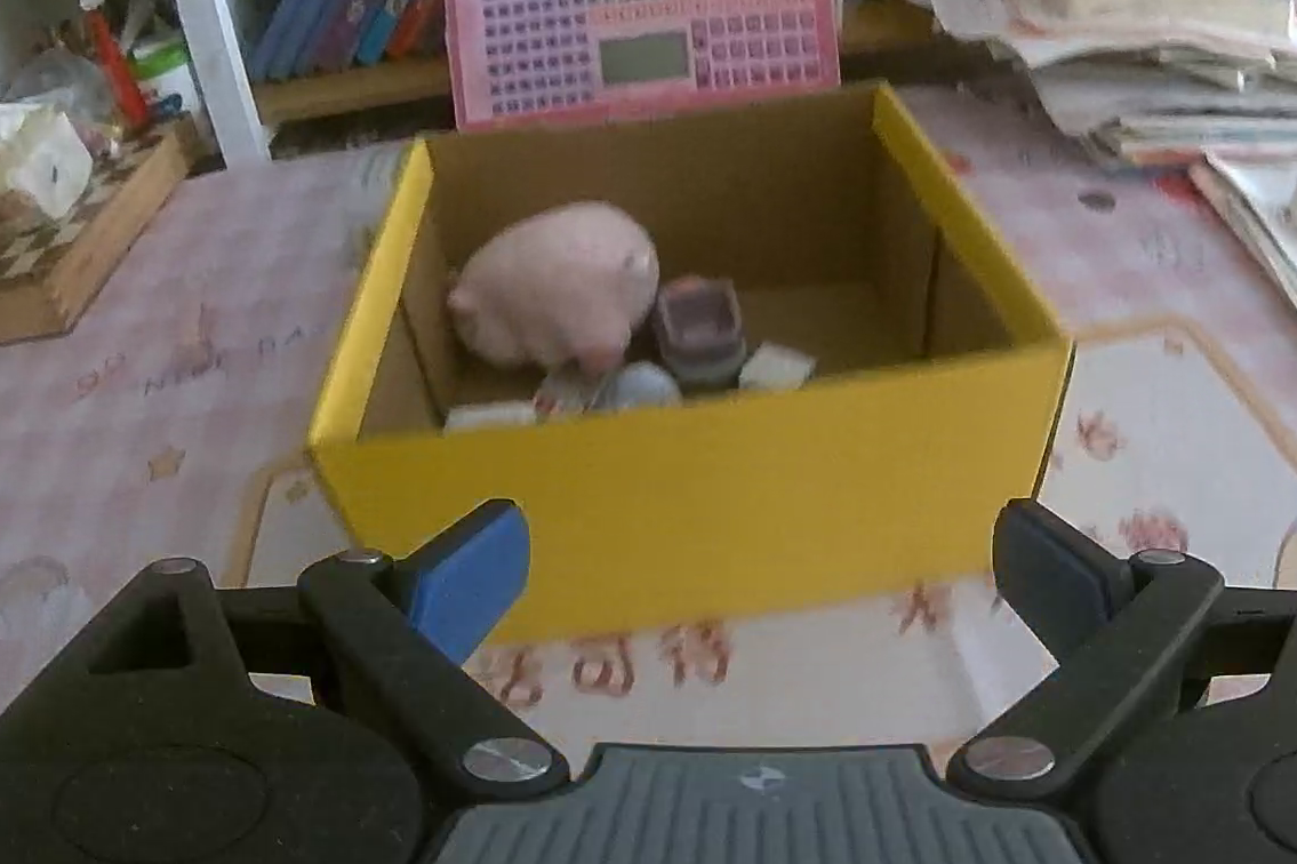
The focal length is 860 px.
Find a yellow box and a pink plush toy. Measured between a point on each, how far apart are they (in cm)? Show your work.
Yellow box: pixel (871, 478), depth ≈ 27.3 cm
Pink plush toy: pixel (559, 287), depth ≈ 37.6 cm
Difference across the image ≈ 14.1 cm
Depth difference = 37.6 − 27.3 = 10.3 cm
Straight-line distance = √(difference across the image² + depth difference²) = √(14.1² + 10.3²) = 17.5 cm
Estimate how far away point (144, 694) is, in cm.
5.3
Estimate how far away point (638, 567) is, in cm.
28.2
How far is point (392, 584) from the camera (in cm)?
9.3
